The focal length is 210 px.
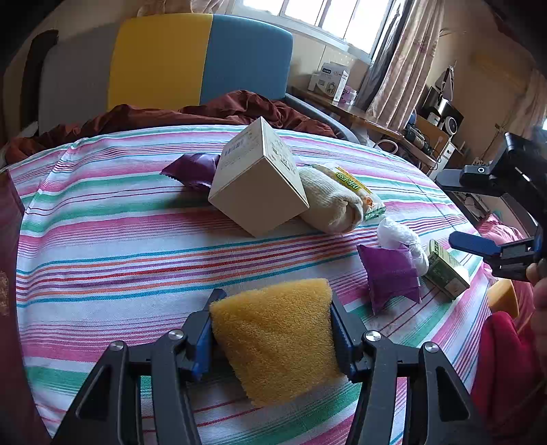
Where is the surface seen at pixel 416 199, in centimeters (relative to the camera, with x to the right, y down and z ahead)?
(28.8, -8.0, 34.2)

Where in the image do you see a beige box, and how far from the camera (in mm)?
[260, 181], 126 mm

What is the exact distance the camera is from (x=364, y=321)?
0.441 ft

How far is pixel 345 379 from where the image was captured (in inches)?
3.97

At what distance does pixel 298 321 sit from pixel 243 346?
0.088ft

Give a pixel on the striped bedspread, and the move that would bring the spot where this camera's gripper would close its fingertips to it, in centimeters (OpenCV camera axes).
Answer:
[103,246], offset (-12.2, -2.9, -1.5)

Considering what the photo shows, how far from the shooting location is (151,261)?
0.402 ft

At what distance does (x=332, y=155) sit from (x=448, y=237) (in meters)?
0.265

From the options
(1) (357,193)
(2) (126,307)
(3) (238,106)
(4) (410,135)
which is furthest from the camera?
(4) (410,135)

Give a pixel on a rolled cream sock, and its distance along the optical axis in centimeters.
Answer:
(332, 205), 16.2 centimeters

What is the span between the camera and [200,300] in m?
0.117

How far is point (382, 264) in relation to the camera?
0.141m

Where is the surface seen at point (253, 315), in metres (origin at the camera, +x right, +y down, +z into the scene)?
(-0.008, 0.033, 0.086)

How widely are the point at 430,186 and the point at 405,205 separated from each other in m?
0.303

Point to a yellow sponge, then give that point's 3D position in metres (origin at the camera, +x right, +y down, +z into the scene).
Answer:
[277,339], at (0.002, 0.042, 0.082)

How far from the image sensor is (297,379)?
0.246 ft

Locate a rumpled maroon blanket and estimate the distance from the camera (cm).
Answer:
(212, 110), 40.2 cm

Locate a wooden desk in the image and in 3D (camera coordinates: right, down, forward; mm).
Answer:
(362, 116), at (449, -602, 837)

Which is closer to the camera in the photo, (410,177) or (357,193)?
(357,193)

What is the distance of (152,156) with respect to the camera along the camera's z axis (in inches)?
8.02

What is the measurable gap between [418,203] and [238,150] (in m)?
0.358

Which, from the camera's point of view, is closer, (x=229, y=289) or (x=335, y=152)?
(x=229, y=289)

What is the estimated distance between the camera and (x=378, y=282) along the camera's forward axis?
137mm
